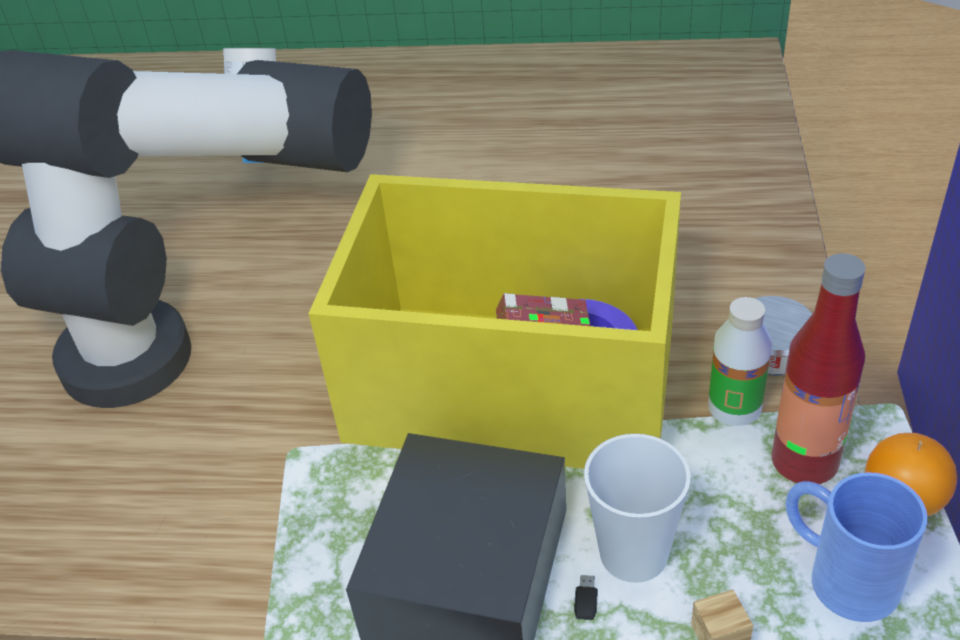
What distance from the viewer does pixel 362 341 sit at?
3.081ft

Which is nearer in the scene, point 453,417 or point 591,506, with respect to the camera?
point 591,506

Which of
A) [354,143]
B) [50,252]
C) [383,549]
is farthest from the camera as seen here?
[354,143]

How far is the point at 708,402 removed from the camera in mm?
1041

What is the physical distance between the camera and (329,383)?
98.7 cm

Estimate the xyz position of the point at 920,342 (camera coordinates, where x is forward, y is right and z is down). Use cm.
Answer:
(184.1, 74.3, 3.8)

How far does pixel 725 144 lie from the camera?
4.435ft

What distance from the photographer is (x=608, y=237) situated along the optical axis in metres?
1.049

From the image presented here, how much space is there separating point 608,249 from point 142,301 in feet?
1.491

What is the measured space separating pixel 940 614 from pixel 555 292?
1.510ft

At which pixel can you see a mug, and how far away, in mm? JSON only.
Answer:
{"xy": [855, 563], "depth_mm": 822}

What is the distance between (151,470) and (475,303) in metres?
0.363

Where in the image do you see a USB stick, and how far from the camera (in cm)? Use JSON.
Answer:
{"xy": [586, 598], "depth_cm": 89.4}

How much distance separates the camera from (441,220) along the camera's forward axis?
1075 mm

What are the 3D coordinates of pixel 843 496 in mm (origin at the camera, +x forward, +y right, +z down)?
(860, 286, 139)

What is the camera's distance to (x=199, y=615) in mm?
920

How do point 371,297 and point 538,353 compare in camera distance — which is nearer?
point 538,353

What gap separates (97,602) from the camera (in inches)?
36.87

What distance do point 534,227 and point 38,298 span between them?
474 millimetres
